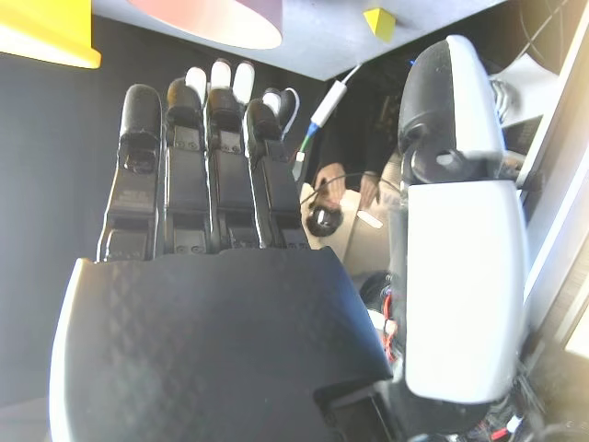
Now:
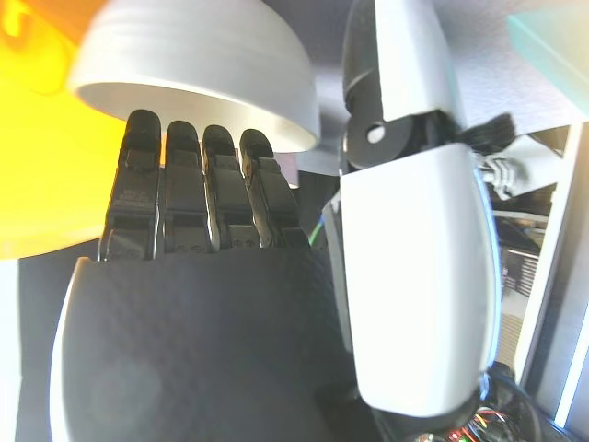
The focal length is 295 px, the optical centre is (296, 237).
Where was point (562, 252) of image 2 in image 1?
[547, 153]
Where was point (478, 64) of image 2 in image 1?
out of view
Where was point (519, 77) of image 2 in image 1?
out of view
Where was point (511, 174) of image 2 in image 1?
[504, 100]
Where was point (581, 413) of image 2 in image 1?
[538, 301]
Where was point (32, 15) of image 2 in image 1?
out of view
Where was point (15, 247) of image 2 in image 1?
out of view
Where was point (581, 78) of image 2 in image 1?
out of view
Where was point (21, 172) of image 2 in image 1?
out of view
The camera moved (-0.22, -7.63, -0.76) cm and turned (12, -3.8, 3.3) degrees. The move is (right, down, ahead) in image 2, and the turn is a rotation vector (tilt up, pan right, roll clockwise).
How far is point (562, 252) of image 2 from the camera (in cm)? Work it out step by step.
In image 1: (547, 153)
Lens distortion: too large to triangulate
Depth ≈ 38.4 cm
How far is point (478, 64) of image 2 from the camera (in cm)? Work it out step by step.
In image 1: out of view, so can't triangulate
Depth ≈ 16.0 cm
